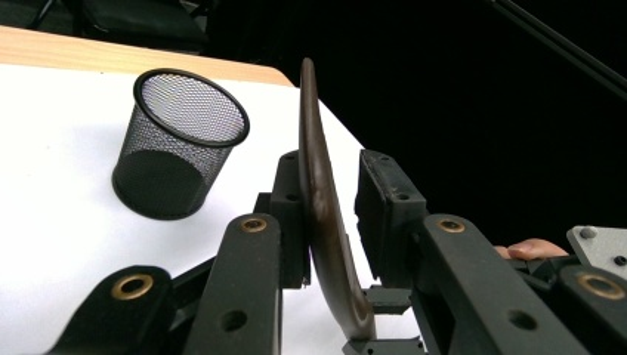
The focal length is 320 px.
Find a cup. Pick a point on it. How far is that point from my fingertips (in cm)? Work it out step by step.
Where the fingertips would meet: pixel (341, 183), depth: about 11.2 cm
Cup: pixel (184, 148), depth: about 22.9 cm
Ahead = object depth - fingertip depth = 22.9 - 11.2 = 11.7 cm
Right of the fingertips: about -10.2 cm
Down from the fingertips: about -2.3 cm
Total distance = sqrt(ahead^2 + right^2 + down^2) = sqrt(11.7^2 + (-10.2)^2 + (-2.3)^2) = 15.7 cm
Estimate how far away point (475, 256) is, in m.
0.06
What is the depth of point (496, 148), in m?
1.02
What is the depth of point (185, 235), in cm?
28.3
